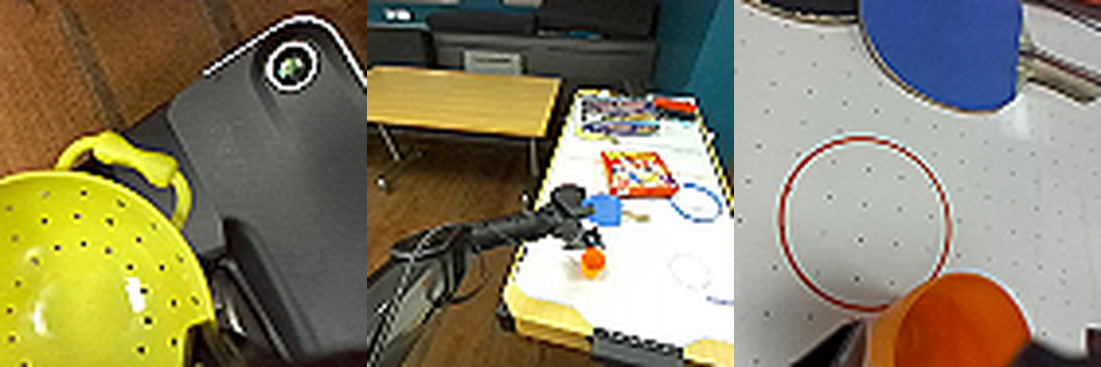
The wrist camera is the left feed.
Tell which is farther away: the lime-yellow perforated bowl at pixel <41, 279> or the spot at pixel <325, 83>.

The spot at pixel <325, 83>

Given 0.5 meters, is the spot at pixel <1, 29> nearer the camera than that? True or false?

False

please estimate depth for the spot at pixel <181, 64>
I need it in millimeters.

~744 millimeters

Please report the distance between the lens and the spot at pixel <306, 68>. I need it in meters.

~0.399 meters

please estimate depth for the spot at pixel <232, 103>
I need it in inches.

~17.7 inches

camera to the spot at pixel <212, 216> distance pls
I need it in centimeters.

~51.7 centimeters

